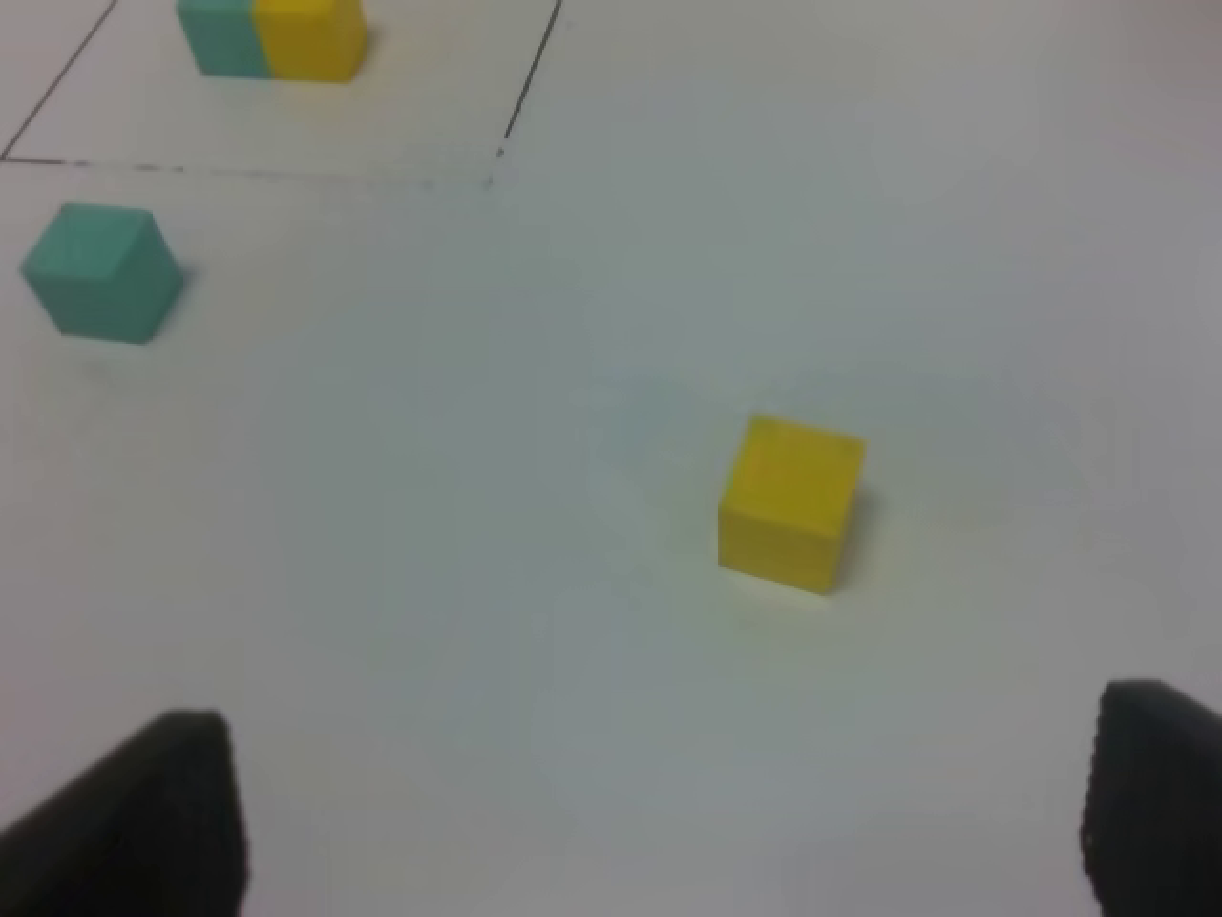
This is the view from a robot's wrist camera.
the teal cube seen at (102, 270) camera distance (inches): 17.9
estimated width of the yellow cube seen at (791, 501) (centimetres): 4.1
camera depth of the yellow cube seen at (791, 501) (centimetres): 37.2
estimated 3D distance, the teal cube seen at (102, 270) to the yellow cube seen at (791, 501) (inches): 11.1
